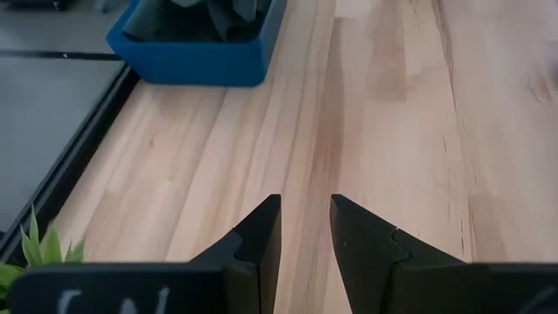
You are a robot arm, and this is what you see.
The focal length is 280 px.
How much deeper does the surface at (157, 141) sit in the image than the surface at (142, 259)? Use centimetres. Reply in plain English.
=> Along the optical axis, the surface at (157, 141) is offset behind the surface at (142, 259) by 7 cm.
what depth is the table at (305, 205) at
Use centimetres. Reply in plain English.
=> The scene depth at the table at (305, 205) is 26 cm.
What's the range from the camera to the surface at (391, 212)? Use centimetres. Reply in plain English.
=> The distance between the lens and the surface at (391, 212) is 25 cm.
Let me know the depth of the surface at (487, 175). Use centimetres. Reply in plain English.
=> The depth of the surface at (487, 175) is 25 cm.
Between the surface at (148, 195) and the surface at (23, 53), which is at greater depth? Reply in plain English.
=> Between the surface at (148, 195) and the surface at (23, 53), the one lying at greater depth is the surface at (23, 53).
